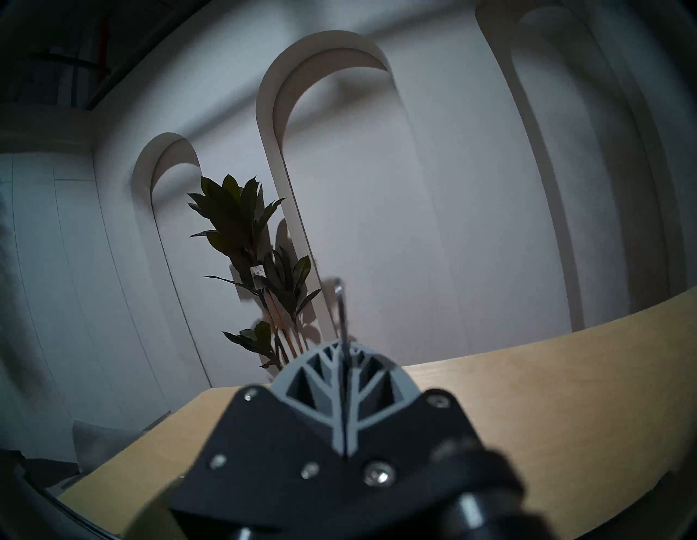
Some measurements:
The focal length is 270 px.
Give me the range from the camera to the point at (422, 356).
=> 159 cm
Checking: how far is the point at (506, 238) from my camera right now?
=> 120 cm
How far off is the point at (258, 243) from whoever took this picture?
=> 154 cm
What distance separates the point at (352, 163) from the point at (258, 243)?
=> 73 cm
